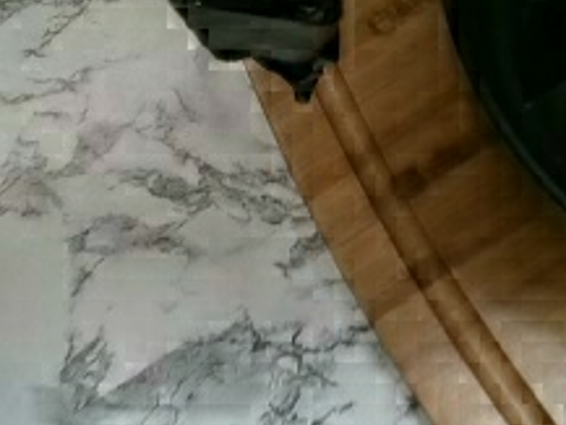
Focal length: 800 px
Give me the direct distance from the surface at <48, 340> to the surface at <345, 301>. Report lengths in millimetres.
Around 89 mm
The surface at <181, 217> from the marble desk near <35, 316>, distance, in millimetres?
Around 53 mm
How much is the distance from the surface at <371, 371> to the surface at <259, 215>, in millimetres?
Around 56 mm
